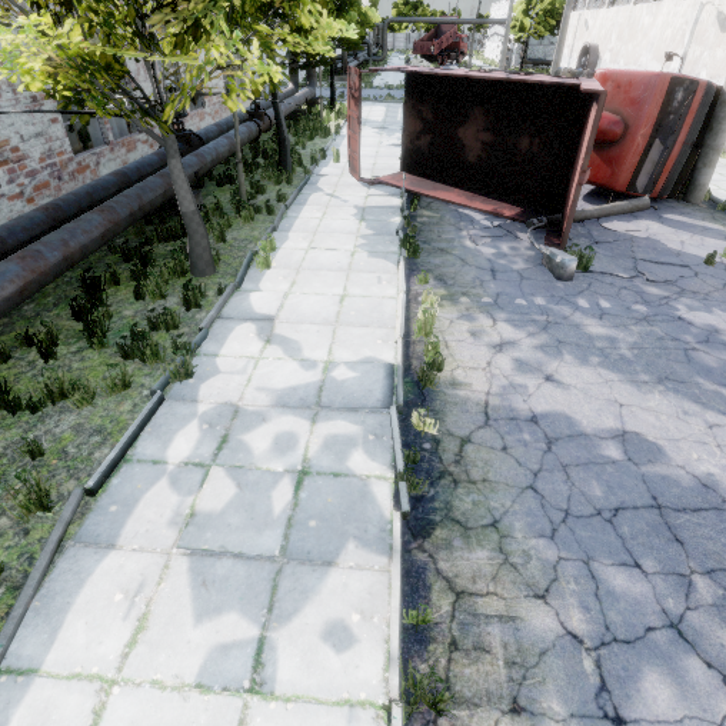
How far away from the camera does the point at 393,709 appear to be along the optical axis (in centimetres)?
327

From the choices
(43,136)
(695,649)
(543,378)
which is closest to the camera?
(695,649)

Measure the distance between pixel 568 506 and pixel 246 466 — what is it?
11.1 feet

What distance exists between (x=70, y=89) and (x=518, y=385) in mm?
8126

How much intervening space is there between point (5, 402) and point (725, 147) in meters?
23.9

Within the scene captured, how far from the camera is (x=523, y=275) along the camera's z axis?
896 cm

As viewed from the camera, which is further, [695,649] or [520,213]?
[520,213]

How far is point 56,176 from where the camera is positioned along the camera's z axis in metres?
11.0

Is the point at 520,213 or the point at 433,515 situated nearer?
the point at 433,515

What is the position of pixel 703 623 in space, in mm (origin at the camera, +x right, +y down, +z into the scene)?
(2781, 2110, 3858)

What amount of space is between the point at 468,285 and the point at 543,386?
118 inches

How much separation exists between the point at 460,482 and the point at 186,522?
280 centimetres

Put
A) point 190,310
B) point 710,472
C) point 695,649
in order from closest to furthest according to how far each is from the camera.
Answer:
point 695,649, point 710,472, point 190,310

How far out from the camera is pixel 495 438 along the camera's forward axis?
17.9 ft

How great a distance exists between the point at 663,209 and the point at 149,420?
44.9ft

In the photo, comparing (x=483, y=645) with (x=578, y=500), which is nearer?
(x=483, y=645)

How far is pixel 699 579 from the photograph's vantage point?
415cm

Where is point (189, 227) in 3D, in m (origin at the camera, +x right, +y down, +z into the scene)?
(-3.19, -2.50, 8.27)

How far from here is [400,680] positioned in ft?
11.6

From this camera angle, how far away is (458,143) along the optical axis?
12866 mm

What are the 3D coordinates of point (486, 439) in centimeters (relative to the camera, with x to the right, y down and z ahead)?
(146, 88, 545)

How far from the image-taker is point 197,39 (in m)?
4.84

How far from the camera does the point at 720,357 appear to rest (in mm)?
6797
